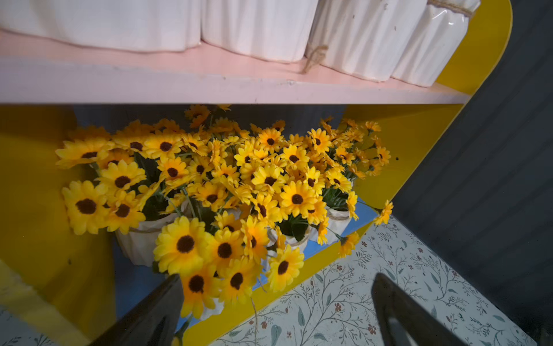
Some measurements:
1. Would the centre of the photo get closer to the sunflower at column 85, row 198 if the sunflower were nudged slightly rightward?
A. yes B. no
A
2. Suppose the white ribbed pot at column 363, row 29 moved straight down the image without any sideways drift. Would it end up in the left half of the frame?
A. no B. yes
A
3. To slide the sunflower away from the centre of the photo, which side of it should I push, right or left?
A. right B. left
A
